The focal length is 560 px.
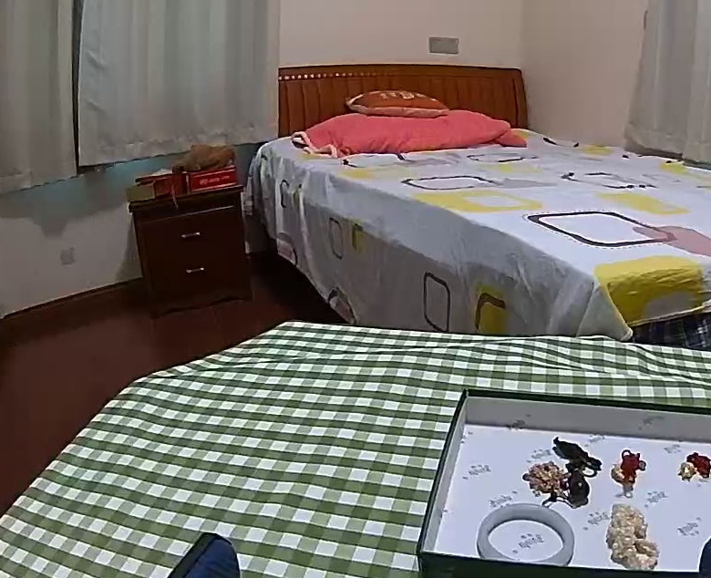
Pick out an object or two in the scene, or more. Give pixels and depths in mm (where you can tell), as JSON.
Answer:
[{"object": "bed", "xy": [561, 233], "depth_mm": 890}, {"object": "pale jade bangle", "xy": [524, 536]}, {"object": "nightstand", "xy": [193, 246], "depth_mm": 2228}]

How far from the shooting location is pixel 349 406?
55.7cm

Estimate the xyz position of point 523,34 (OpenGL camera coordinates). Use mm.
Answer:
(867, 1478, -2865)

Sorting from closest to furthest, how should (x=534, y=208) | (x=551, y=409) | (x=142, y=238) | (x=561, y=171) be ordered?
(x=551, y=409) → (x=534, y=208) → (x=561, y=171) → (x=142, y=238)

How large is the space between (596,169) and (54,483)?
175.5 cm

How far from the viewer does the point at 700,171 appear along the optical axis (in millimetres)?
1772

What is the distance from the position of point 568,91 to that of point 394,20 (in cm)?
95.6

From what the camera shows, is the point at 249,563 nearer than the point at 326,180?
Yes

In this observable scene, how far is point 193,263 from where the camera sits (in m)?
2.249

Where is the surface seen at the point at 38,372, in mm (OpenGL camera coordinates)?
(-1217, -254, -1876)

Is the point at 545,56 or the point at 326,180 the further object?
the point at 545,56

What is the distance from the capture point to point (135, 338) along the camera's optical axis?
2.057 meters

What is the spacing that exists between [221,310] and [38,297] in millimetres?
970

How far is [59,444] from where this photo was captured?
1.440 m

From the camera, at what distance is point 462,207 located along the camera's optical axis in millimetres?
1073

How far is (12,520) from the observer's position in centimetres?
41.8

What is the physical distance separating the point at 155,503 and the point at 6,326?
2307 mm

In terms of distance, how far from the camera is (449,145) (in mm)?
2266
